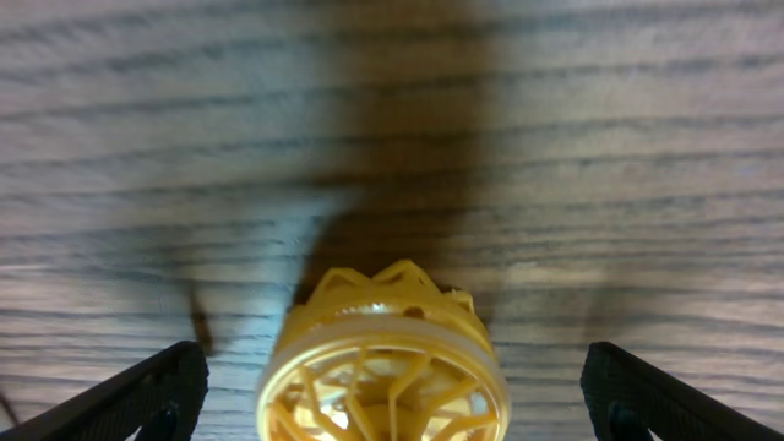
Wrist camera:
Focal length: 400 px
How far am I from the small yellow toy seen at (382, 374), measured at the fingertips? Distance is 0.9 inches.
